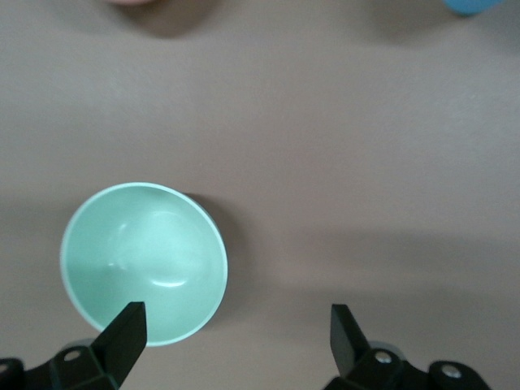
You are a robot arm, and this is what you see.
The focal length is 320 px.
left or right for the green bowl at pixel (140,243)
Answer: left
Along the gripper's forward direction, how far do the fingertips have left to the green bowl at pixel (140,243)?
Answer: 13.7 centimeters
